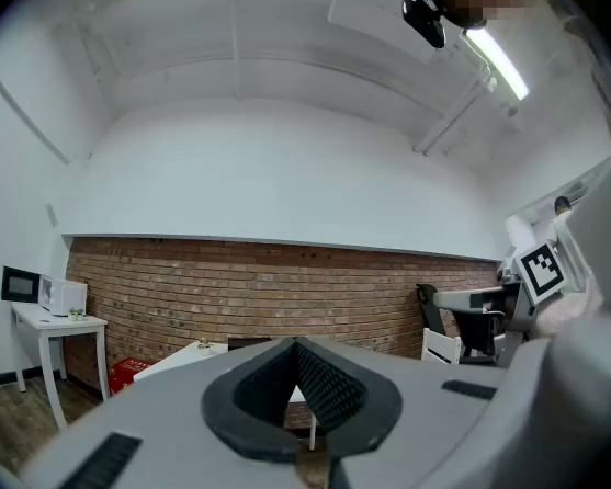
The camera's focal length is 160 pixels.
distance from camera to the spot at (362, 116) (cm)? 177.1
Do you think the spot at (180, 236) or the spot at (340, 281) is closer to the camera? spot at (180, 236)
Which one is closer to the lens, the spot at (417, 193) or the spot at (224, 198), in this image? spot at (224, 198)
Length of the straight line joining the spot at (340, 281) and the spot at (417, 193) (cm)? 124.0
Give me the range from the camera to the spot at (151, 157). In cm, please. 101.1
